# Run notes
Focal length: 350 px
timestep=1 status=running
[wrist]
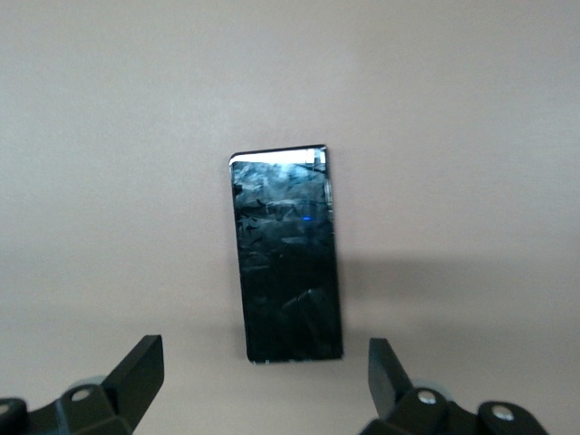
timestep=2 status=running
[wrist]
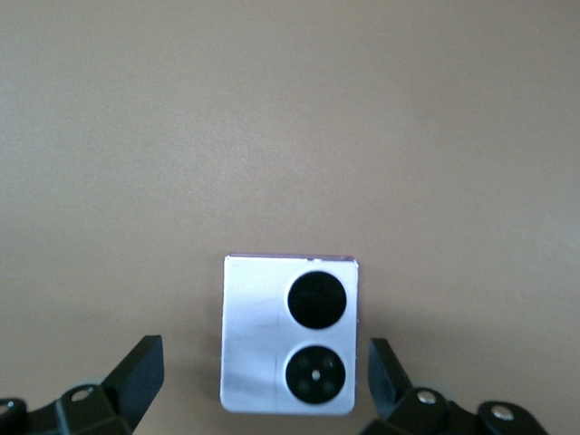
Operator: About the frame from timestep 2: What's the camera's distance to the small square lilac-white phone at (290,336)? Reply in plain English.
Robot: From the lens, the small square lilac-white phone at (290,336) is about 7.4 in away.
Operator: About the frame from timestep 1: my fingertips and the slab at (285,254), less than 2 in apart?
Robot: no
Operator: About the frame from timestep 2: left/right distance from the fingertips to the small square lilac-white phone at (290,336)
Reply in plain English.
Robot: The TCP must translate sideways to align with the small square lilac-white phone at (290,336), by 0.4 in to the right.
